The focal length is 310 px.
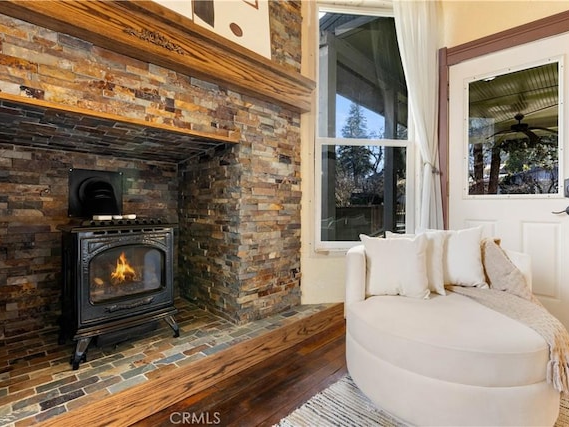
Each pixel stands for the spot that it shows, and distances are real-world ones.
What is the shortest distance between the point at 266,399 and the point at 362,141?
2.25m

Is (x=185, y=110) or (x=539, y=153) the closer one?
(x=185, y=110)

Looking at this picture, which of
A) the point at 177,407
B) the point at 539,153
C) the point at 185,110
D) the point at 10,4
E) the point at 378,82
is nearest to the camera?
the point at 10,4

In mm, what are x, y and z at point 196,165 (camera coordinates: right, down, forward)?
(-725, -397, 2532)

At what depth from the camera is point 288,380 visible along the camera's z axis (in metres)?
1.79

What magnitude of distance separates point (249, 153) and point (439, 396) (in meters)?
1.77

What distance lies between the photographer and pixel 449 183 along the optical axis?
2830 mm

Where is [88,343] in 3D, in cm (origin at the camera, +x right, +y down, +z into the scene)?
(-103, 68, 162)

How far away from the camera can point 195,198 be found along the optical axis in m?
2.55

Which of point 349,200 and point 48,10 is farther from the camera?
point 349,200

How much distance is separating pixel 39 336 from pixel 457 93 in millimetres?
3731

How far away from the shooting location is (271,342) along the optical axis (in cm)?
207

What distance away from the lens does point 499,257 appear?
1894 mm

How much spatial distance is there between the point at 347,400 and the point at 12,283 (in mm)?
2120

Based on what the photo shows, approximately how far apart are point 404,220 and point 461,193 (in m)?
0.55

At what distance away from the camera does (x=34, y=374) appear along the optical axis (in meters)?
1.53

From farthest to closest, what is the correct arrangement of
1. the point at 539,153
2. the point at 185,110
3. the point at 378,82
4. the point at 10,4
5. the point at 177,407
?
the point at 378,82 > the point at 539,153 > the point at 185,110 > the point at 177,407 > the point at 10,4

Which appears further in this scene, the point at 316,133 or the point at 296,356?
the point at 316,133

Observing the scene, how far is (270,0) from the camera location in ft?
7.66

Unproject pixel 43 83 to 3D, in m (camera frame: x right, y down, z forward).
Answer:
(-1.09, -0.59, 1.40)

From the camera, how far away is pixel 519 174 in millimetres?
2485

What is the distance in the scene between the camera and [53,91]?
55.9 inches

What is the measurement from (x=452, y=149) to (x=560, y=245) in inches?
44.0
